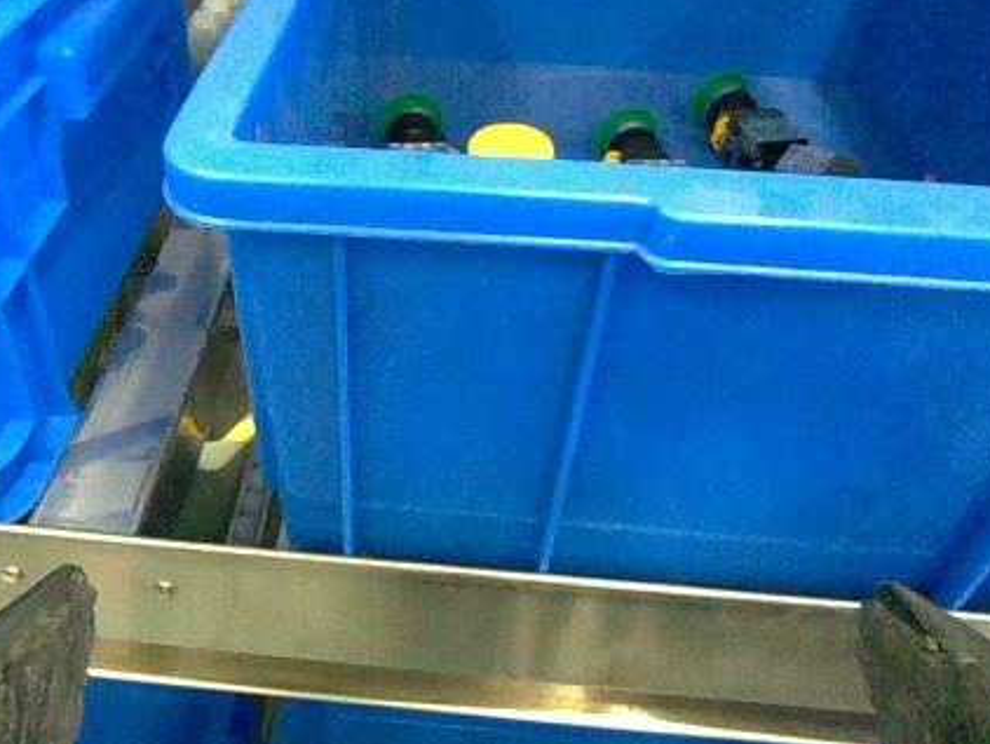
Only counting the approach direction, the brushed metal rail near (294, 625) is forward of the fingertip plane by 0.15 m.
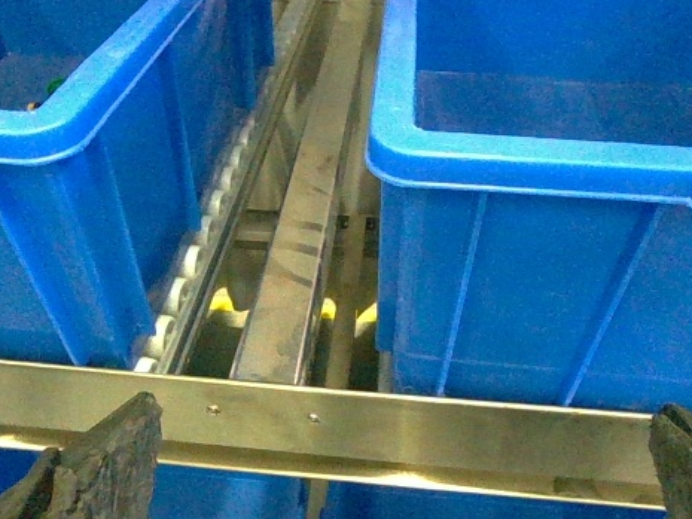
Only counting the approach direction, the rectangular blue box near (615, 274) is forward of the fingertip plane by 0.13 m.
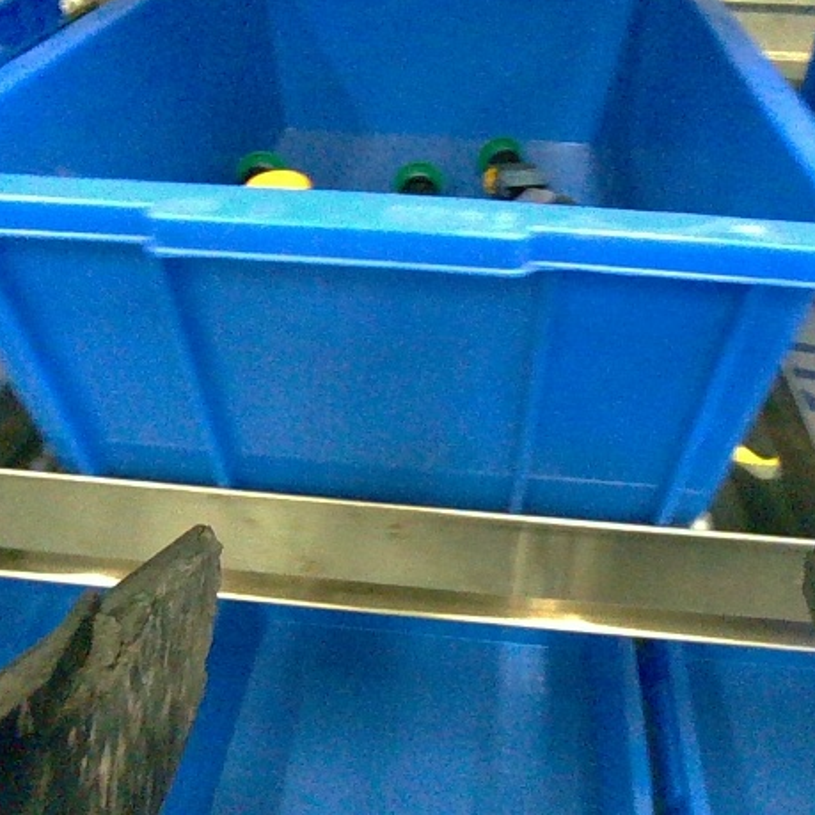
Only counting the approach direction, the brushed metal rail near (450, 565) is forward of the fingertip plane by 0.14 m.
